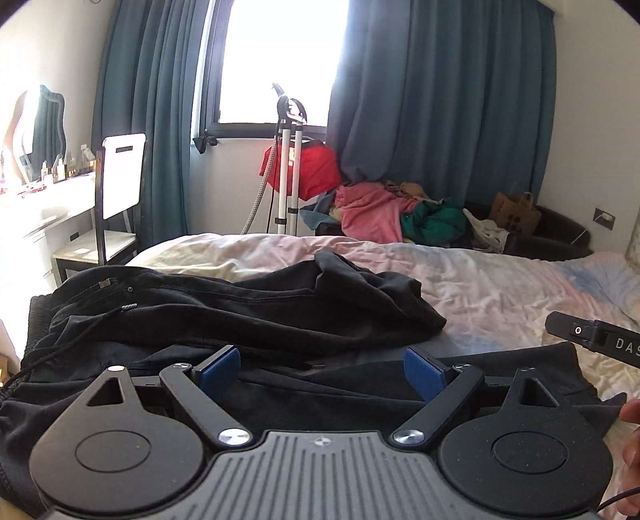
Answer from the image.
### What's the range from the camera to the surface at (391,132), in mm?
1565 mm

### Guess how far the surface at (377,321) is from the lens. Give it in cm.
46.6 cm

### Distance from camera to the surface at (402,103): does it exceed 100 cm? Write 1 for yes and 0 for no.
1

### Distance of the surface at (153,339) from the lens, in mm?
330 mm

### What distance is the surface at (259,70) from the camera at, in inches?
61.0 in

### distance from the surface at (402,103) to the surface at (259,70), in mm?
931 mm

